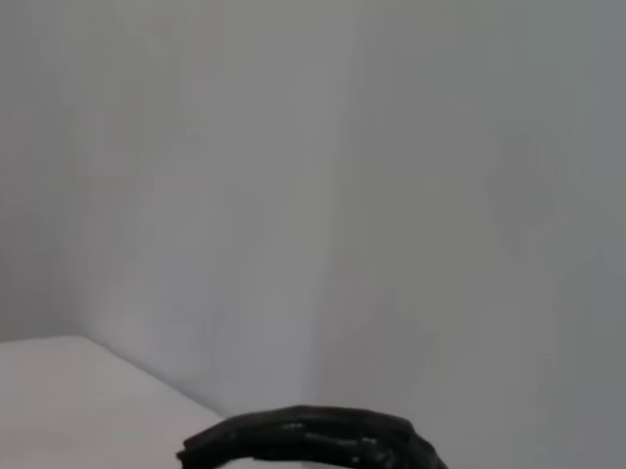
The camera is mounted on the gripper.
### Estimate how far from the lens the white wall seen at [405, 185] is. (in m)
0.534 meters

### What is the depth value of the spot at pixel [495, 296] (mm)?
487 millimeters

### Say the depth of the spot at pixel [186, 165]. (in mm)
722 millimeters

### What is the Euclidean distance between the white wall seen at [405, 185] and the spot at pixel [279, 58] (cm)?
18.4 centimeters

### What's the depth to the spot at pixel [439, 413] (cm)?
52.4 centimeters

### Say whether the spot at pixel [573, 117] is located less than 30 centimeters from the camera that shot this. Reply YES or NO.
NO

